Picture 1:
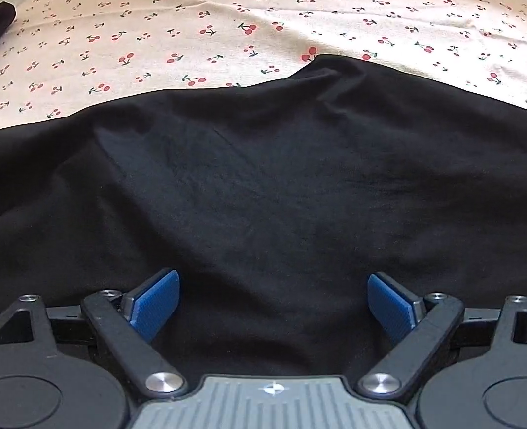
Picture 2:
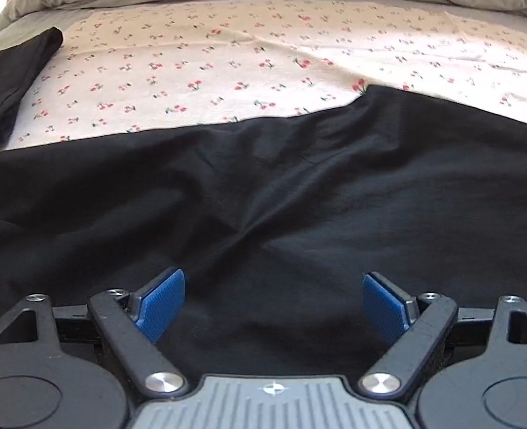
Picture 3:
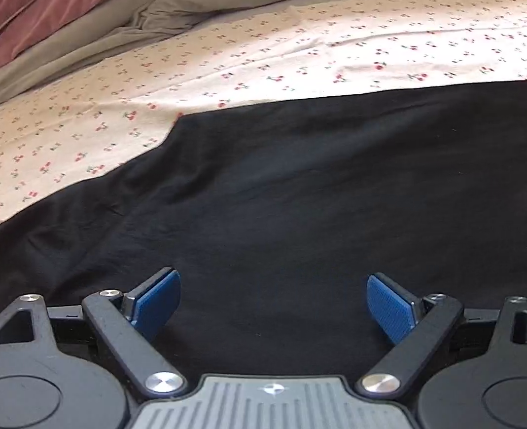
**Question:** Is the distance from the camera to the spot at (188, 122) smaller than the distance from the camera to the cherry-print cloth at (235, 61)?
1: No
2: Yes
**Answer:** 2

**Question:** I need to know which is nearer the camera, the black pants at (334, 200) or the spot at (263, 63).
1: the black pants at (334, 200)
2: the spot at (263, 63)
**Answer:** 1

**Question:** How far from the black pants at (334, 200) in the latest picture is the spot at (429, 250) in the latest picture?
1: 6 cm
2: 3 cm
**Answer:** 1

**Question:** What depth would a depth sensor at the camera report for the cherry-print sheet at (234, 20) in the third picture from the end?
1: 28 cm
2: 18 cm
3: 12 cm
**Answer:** 1

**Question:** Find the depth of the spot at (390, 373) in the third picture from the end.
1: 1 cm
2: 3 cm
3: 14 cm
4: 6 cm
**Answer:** 4

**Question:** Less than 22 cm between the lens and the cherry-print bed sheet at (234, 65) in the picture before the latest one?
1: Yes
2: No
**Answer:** 2

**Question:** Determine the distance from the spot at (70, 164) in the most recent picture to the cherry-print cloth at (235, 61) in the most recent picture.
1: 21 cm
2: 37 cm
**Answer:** 1

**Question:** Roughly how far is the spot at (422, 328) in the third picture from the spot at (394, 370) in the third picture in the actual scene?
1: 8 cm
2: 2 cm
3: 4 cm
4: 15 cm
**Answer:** 2

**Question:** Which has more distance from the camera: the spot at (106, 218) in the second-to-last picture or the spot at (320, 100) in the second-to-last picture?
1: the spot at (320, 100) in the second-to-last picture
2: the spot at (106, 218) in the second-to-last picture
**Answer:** 1

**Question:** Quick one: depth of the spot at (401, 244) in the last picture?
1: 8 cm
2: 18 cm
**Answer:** 2

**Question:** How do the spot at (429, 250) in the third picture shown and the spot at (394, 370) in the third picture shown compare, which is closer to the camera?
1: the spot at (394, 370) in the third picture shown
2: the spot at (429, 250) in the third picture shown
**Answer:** 1

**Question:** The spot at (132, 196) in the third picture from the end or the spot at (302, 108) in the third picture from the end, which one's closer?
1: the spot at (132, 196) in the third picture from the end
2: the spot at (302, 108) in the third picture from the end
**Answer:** 1

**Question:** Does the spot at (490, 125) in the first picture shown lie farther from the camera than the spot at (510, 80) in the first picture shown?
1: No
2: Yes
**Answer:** 1

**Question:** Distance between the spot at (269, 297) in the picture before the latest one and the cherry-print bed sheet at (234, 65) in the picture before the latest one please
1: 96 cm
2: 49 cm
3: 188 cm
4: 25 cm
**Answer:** 4

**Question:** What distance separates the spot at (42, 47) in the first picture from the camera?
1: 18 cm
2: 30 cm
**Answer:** 2

